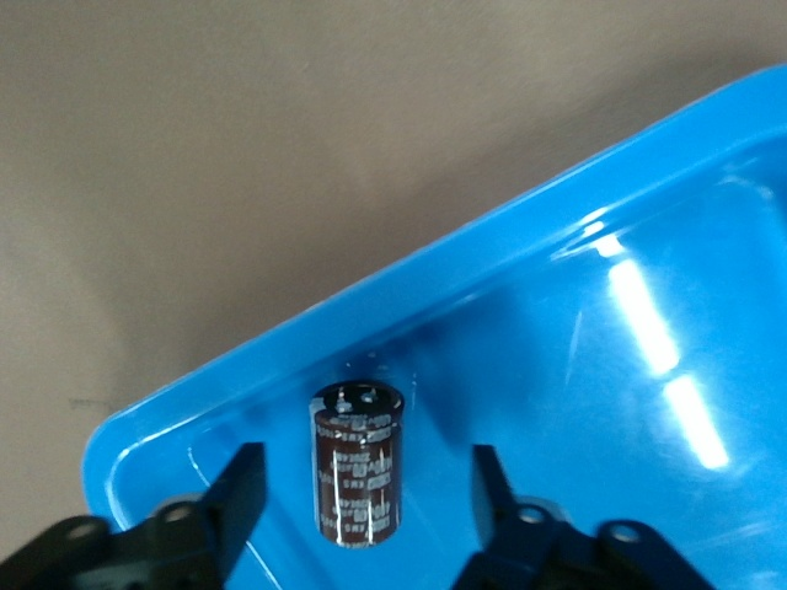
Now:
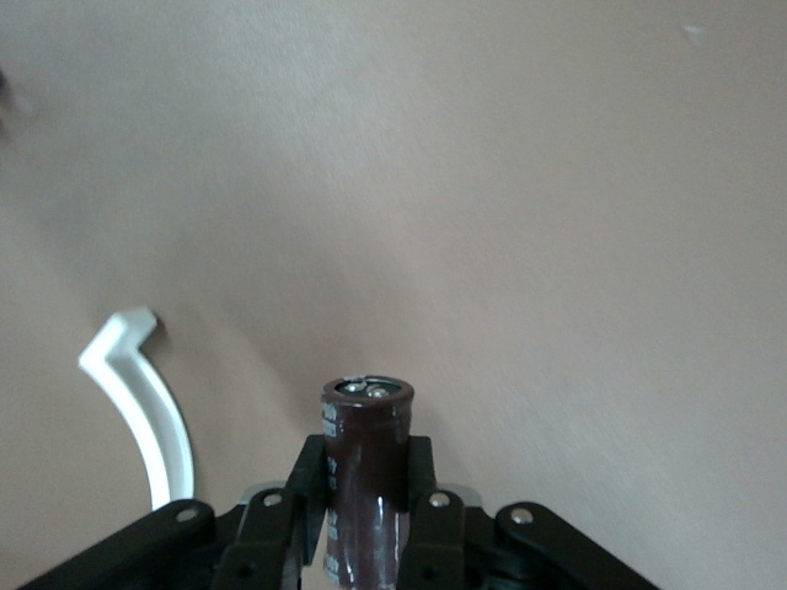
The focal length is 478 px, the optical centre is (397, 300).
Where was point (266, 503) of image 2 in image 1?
on the gripper
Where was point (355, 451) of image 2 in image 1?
moved
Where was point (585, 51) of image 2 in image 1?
out of view
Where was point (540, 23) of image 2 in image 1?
out of view
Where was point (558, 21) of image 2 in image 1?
out of view
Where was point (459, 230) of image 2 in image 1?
out of view
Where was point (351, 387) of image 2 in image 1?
moved
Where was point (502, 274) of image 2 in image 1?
out of view
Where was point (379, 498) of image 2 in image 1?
moved
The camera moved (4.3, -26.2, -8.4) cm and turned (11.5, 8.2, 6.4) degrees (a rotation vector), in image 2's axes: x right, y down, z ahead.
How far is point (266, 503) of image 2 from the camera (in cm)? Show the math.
In image 1: it moves with the camera, so can't triangulate
Depth by eye ≈ 11.7 cm
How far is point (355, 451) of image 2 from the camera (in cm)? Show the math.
In image 1: it moved, so can't triangulate
Depth by eye ≈ 14.1 cm
